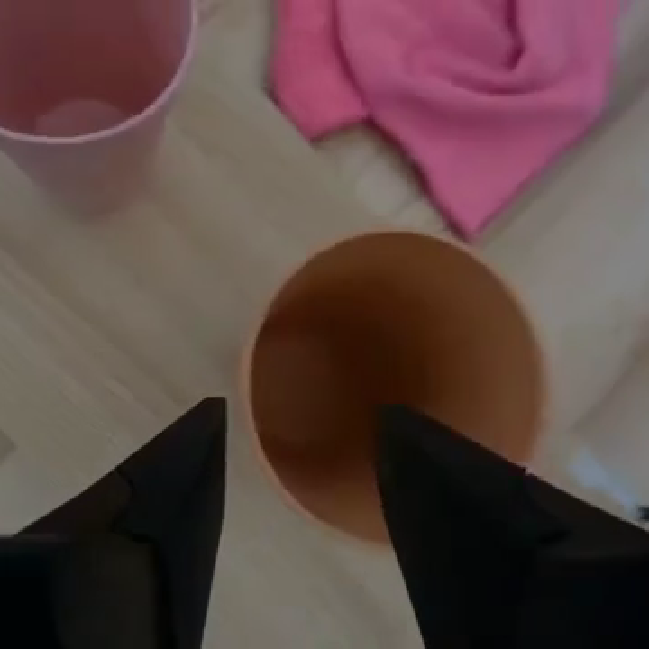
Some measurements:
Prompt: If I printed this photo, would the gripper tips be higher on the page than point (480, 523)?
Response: yes

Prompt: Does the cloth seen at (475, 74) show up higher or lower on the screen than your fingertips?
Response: higher

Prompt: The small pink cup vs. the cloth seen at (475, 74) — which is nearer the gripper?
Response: small pink cup

